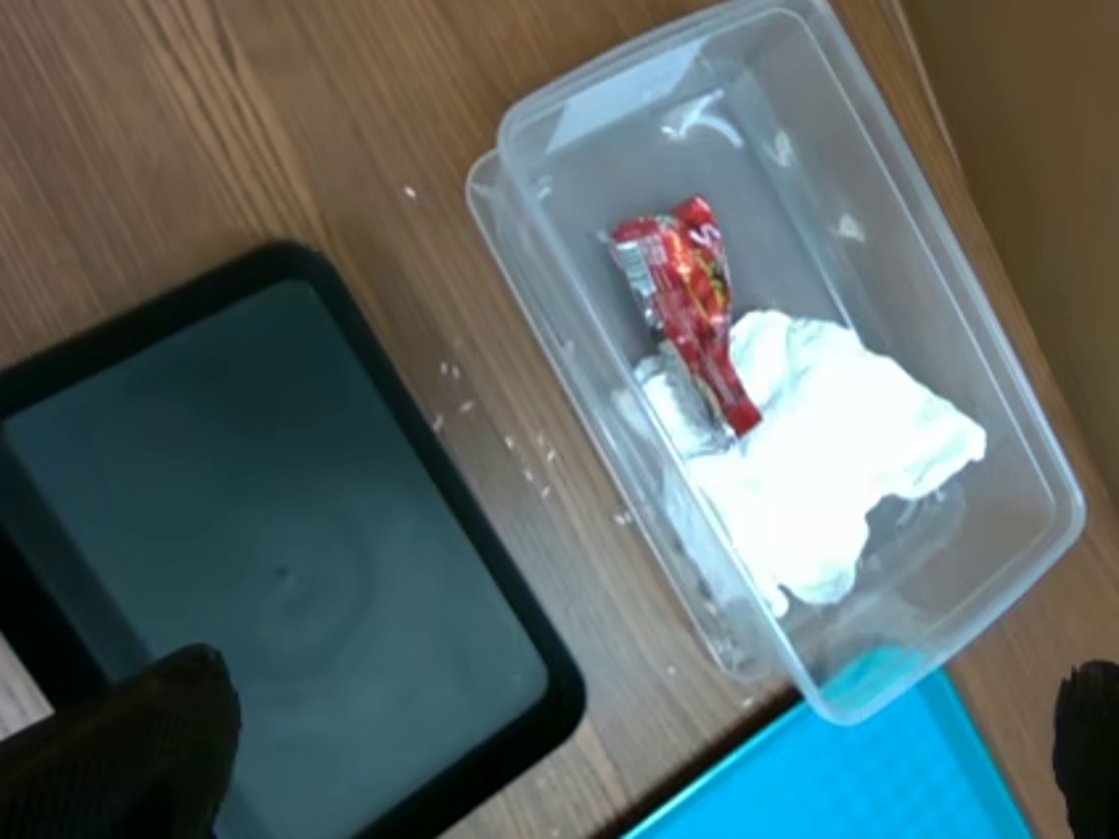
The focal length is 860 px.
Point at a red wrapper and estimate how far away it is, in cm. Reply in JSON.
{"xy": [667, 247], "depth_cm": 46.4}
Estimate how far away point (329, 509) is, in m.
0.419
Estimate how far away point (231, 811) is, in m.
0.392
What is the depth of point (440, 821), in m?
0.420
